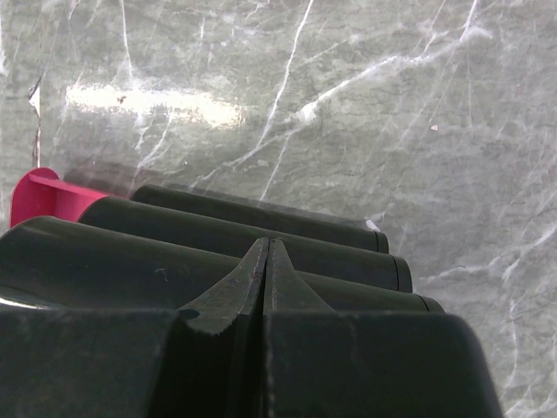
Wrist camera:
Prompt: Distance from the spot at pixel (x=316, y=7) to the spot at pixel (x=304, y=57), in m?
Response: roughly 0.038 metres

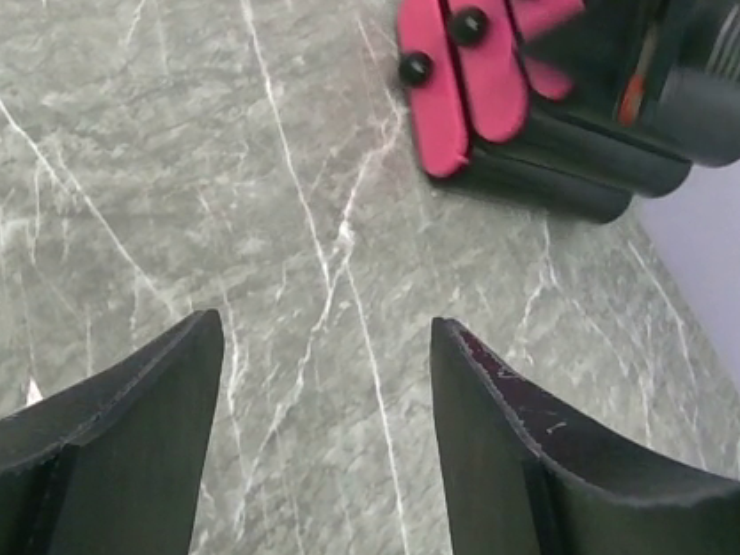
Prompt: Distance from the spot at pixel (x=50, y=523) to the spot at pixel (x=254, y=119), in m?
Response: roughly 0.439 metres

